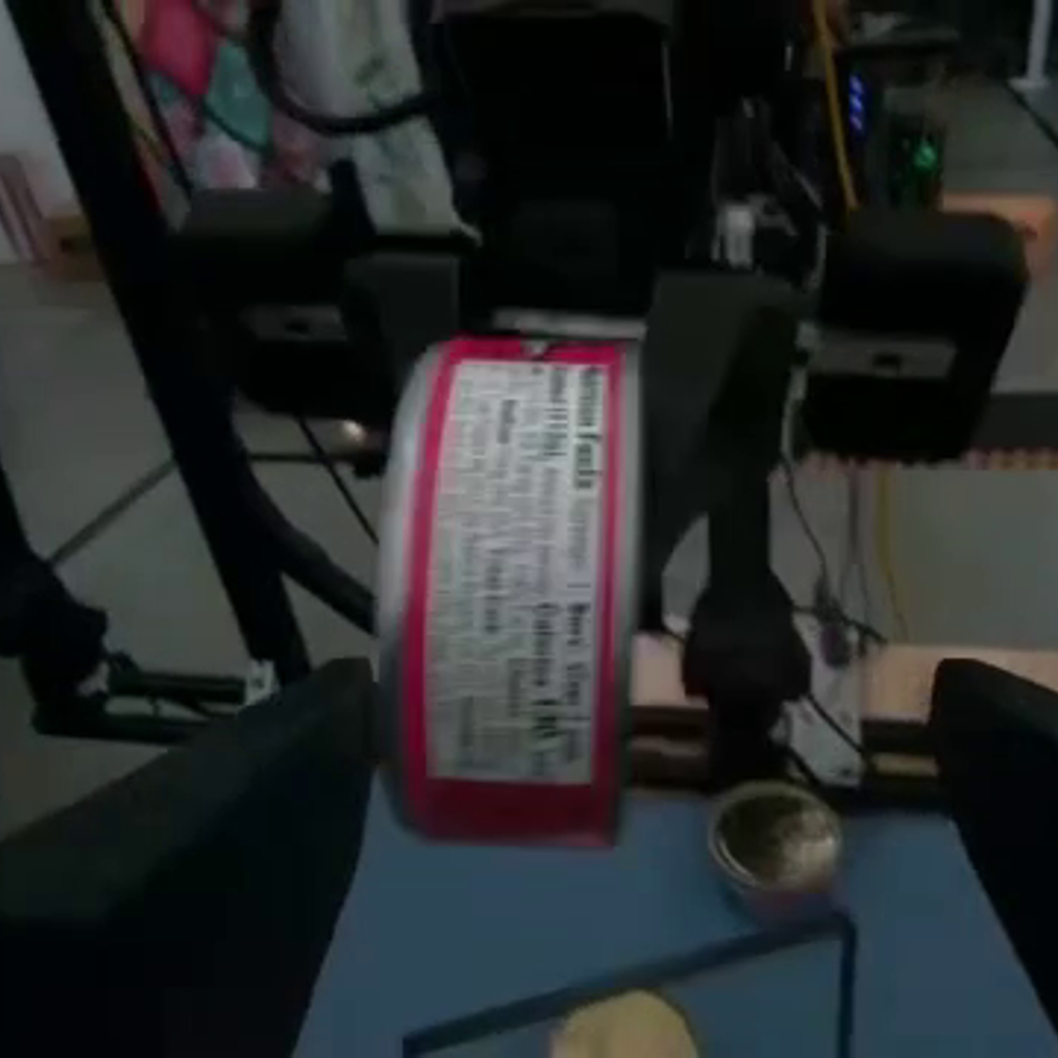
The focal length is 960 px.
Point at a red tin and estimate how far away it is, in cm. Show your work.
Location: (506, 589)
Endpoints: (493, 841), (518, 339)
Apparent size = sqrt((518 - 493)^2 + (841 - 339)^2) = 503 px
Real size: about 6.4 cm
Depth = focal length * real size / apparent size = 960 * 6.4 / 503 = 12.2 cm
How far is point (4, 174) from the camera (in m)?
4.468
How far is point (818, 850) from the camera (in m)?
0.618
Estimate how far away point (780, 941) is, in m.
0.598
